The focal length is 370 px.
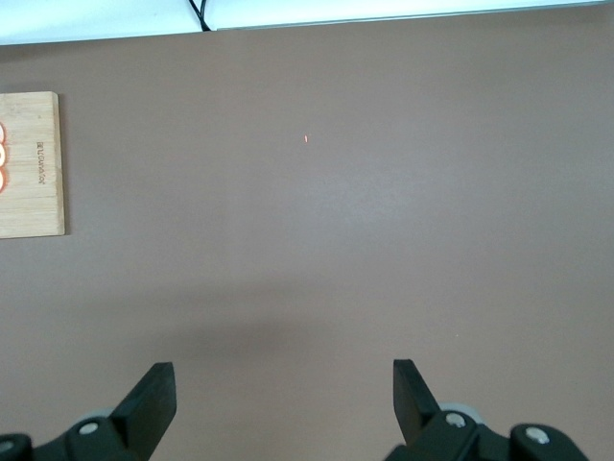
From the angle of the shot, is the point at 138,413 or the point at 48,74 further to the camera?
the point at 48,74

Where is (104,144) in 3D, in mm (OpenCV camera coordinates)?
(-348, -148, 625)

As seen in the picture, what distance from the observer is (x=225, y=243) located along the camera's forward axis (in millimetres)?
622

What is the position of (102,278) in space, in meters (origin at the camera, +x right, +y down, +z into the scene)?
(-0.350, 0.078, 0.623)

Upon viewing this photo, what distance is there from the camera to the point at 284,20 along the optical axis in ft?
2.044

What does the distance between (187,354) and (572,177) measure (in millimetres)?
712

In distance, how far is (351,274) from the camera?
0.620 m

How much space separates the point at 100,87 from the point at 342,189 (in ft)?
1.463

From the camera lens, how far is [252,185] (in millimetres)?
622

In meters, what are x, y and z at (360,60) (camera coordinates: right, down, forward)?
(0.086, -0.288, 0.623)

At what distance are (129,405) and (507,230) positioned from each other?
0.637 m

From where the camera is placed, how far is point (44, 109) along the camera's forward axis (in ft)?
2.024

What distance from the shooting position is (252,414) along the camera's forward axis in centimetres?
61.9

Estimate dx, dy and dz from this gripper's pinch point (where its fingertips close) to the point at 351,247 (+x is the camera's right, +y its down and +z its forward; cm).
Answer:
(8.1, -3.4, 45.7)

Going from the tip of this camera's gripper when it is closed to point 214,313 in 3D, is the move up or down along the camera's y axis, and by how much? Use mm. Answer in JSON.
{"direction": "down", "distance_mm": 77}

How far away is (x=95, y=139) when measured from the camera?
2.052 feet

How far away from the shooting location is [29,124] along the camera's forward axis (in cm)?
61.6

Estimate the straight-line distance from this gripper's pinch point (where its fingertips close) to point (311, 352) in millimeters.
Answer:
478

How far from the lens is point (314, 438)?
24.34 inches

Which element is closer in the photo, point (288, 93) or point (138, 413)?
point (138, 413)

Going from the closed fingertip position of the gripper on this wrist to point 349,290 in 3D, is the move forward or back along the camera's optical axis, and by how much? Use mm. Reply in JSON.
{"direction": "forward", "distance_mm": 456}

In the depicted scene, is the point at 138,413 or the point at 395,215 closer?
the point at 138,413

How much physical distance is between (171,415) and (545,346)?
663mm

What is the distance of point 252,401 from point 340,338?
181 mm

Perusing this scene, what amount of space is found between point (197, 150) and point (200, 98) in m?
0.088
